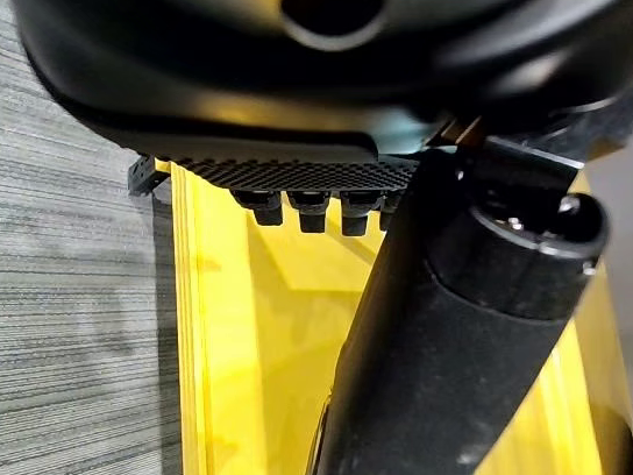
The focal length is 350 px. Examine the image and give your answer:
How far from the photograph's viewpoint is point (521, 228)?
57 millimetres

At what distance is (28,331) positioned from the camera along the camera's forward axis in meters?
0.497

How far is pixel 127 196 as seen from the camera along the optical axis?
2.026 ft

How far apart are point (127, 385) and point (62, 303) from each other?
6.28 inches

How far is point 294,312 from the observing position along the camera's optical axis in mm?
547

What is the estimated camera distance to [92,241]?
0.571 m

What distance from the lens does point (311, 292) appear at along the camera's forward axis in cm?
58.0

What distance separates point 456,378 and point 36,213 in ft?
2.074

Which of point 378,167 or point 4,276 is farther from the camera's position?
point 4,276

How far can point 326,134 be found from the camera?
0.063 meters

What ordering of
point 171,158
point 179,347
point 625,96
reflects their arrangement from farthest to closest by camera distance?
point 179,347 > point 171,158 > point 625,96

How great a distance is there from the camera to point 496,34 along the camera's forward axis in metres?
0.047

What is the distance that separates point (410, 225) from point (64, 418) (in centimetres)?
63.1

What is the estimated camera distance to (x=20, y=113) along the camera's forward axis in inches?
21.28

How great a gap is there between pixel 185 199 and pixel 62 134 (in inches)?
10.18

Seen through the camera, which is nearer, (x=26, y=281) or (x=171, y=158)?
(x=171, y=158)

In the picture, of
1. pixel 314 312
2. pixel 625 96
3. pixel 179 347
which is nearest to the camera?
pixel 625 96

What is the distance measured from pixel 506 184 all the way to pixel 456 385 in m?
0.039

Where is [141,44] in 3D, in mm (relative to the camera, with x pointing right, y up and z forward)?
(-23, 26, 51)

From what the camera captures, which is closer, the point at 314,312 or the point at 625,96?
the point at 625,96

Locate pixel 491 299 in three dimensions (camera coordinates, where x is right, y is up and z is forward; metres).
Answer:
(0.031, -0.011, 0.059)

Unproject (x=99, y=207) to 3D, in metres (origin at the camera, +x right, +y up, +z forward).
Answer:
(-0.342, 0.044, 0.585)

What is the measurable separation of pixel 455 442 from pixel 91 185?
0.651 m
